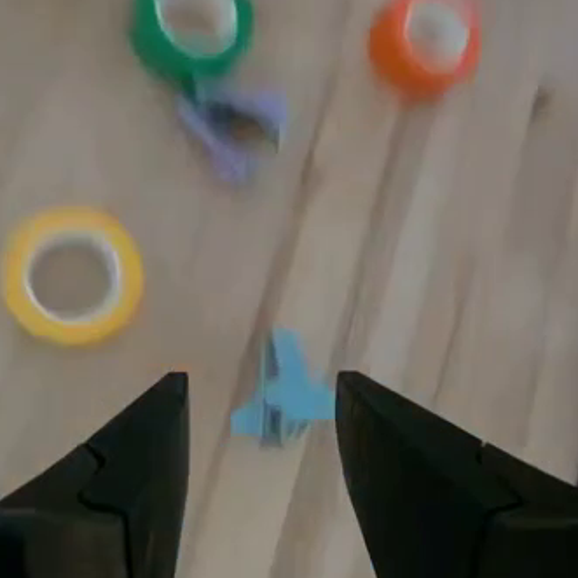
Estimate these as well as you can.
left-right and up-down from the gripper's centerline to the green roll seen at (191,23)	Left 1 inch, up 3 inches
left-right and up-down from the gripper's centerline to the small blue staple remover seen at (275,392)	Right 1 inch, down 3 inches
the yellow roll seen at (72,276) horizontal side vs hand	Left
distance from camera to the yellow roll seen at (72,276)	11 inches
